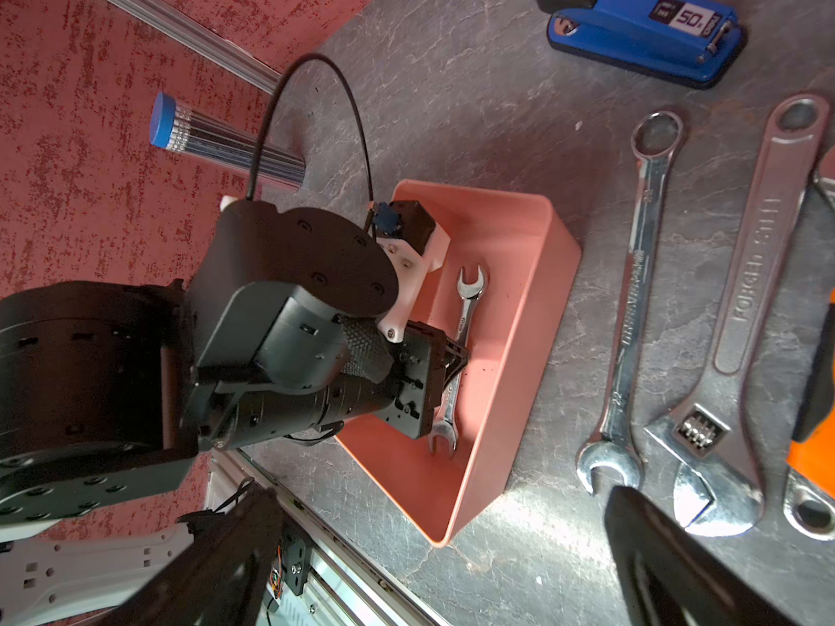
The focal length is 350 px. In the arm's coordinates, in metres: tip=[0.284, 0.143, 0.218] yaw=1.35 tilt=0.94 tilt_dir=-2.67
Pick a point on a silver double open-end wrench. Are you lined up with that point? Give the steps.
Silver double open-end wrench: at (470, 300)
Spot straight below the gripper: (635, 436)
Gap right in the image ≈ -0.126 m
Gap up in the image ≈ 0.107 m
Image right, in the arm's axes = (cos(yaw), sin(yaw)) = (cos(1.35), sin(1.35)) = (0.219, 0.976)
Image up, in the arm's axes = (-sin(yaw), cos(yaw)) = (-0.976, 0.219)
Move = gap right · image right + gap up · image up = -0.126 · (0.219, 0.976) + 0.107 · (-0.976, 0.219) = (-0.132, -0.100) m
Target = tip + move = (0.284, 0.143) + (-0.132, -0.100) = (0.152, 0.043) m
Length of the move = √((-0.132)² + (-0.100)²) = 0.166 m
Lined up (within 0.02 m)? 0.166 ≥ 0.02, so no
